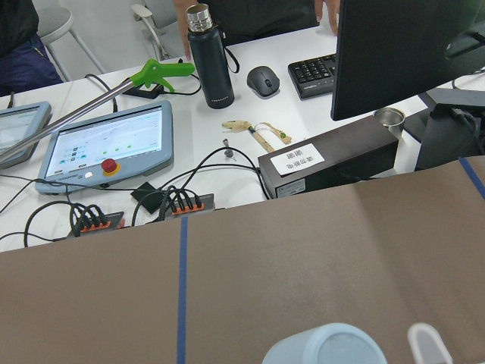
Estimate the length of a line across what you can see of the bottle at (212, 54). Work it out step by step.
Real span ≈ 6.6 cm
Opposite edges: (194, 60), (223, 52)
Apparent span = sqrt((223 - 194)^2 + (60 - 52)^2) = 30 px
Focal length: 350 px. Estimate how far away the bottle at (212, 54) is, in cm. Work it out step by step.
Distance from the camera = focal length * real span / apparent span = 350 * 6.6 / 30 = 77.0 cm
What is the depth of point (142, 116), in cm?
82.8
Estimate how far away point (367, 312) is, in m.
0.380
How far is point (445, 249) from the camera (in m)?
0.411
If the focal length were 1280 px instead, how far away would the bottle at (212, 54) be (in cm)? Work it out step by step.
Distance from the camera = focal length * real span / apparent span = 1280 * 6.6 / 30 = 281.6 cm
